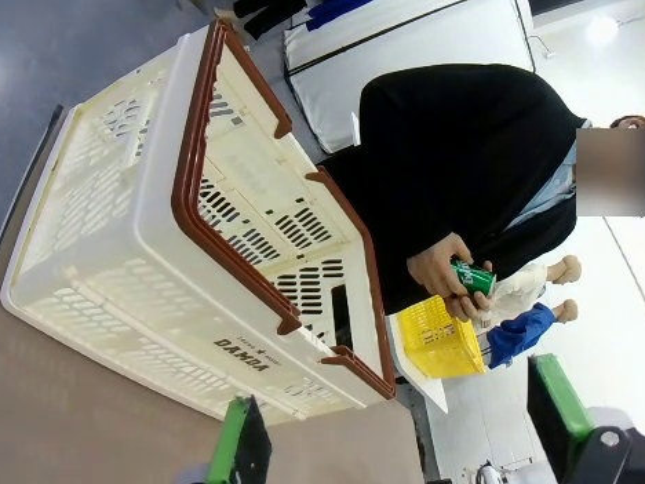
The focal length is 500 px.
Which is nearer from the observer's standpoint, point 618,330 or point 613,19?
point 618,330

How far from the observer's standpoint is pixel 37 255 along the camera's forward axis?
35.7cm

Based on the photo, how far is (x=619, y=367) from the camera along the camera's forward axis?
2.923 metres

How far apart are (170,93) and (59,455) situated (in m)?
0.312

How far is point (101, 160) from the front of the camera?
15.37 inches

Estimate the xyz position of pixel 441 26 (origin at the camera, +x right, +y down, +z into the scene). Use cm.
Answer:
(78.4, -147.4, 310.8)

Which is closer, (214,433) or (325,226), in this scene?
(214,433)

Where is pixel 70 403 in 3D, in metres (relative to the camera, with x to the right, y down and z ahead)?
(-0.218, 0.135, 0.375)

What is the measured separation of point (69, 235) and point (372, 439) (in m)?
0.847

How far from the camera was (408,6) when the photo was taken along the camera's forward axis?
10.317ft

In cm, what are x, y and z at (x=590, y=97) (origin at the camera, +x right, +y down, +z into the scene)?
(235.8, -131.1, 385.1)

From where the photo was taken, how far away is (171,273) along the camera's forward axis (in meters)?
0.328

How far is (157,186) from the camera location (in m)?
0.319

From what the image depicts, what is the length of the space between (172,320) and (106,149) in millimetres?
160

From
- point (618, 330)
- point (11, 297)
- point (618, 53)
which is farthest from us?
point (618, 53)

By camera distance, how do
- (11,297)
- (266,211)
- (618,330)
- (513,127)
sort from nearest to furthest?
(11,297)
(266,211)
(513,127)
(618,330)

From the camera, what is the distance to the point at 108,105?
0.453m

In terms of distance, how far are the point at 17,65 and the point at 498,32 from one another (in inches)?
118.99

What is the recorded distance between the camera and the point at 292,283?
71.1 centimetres

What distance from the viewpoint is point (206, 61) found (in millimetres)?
399

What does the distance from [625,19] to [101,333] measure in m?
5.289

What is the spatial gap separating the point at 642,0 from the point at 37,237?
5546 millimetres

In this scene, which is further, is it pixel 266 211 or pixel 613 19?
pixel 613 19
